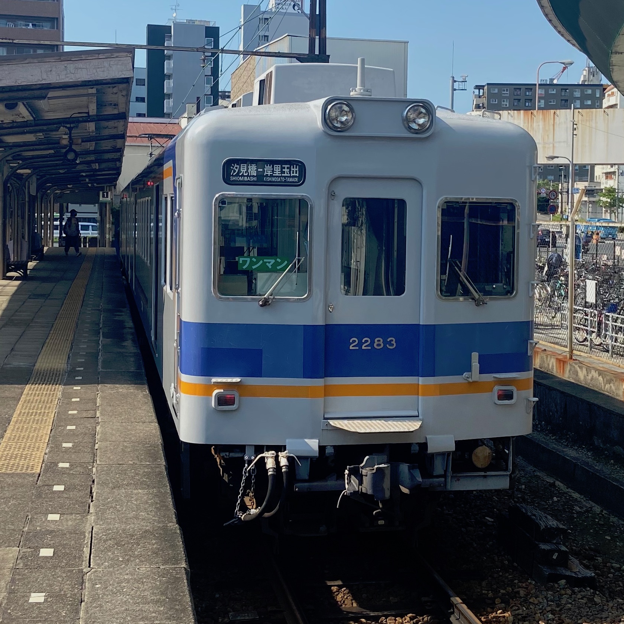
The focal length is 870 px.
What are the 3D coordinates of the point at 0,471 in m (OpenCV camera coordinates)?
(-2.17, 1.11, 6.05)

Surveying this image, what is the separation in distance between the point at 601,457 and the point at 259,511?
4.69 m

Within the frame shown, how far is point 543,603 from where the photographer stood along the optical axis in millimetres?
5723

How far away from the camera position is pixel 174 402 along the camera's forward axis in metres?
6.09

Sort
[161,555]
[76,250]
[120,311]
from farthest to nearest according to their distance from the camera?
[76,250], [120,311], [161,555]

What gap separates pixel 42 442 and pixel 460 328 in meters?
3.40

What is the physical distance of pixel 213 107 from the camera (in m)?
5.87

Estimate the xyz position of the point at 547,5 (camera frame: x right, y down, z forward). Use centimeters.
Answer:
(275, -357, 1009)

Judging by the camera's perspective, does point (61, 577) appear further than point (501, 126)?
No

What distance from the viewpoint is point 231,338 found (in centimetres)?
538

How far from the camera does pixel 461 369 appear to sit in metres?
5.60

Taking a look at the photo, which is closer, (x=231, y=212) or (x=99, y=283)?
(x=231, y=212)

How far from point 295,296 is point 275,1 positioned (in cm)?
5357

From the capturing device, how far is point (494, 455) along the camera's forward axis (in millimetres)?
5961

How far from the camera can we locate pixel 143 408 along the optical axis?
26.1 ft

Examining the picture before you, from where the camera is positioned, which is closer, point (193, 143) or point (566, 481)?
point (193, 143)

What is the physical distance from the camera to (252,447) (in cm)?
550

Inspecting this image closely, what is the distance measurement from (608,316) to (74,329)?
7.43 meters

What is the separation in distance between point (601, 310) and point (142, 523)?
7940mm

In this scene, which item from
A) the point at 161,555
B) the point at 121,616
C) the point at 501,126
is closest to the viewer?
the point at 121,616

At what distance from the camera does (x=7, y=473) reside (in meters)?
6.01

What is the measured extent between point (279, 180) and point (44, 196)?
29.0 metres

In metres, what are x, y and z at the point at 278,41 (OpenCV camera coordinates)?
(-1.69, -13.62, 43.66)
